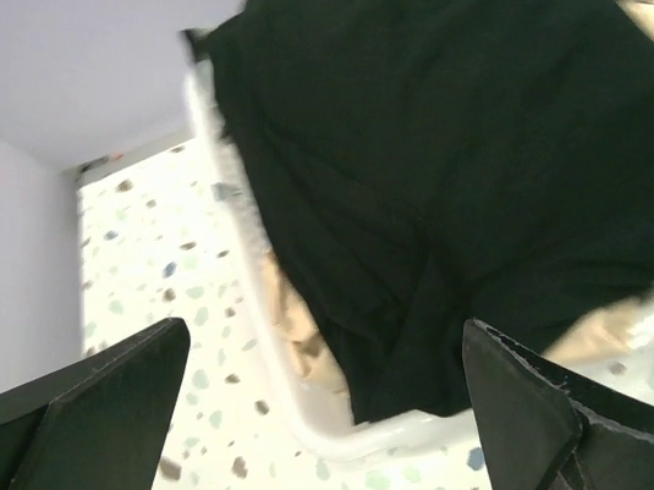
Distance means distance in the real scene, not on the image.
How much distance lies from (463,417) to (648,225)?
12.9 cm

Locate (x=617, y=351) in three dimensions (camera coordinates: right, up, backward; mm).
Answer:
(137, -50, -216)

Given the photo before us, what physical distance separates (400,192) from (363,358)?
3.89 inches

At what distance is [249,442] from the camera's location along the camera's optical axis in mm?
395

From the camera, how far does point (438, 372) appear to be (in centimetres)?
25.1

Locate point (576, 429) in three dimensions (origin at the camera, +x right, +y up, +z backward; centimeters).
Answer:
(4.0, -3.0, -7.4)

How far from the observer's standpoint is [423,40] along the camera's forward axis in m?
0.270

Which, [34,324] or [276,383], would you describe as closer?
[276,383]

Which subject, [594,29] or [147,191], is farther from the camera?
[147,191]

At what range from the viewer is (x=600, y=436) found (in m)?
0.067

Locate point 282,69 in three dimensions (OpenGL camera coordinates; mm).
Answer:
(-27, 110, -300)

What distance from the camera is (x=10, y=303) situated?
467mm

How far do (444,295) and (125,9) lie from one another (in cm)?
37.7

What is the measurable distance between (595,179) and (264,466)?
320 millimetres

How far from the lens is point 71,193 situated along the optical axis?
1.932 ft

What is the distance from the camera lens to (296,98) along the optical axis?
11.56 inches

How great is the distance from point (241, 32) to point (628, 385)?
1.166 feet

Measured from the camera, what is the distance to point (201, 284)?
0.463 m

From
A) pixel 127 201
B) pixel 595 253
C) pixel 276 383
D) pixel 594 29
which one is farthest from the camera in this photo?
pixel 127 201

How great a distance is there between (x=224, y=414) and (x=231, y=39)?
0.976ft

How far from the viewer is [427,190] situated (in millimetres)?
267

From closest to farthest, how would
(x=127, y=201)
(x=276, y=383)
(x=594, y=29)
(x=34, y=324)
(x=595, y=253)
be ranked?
1. (x=595, y=253)
2. (x=594, y=29)
3. (x=276, y=383)
4. (x=34, y=324)
5. (x=127, y=201)

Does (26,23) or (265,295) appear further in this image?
(26,23)
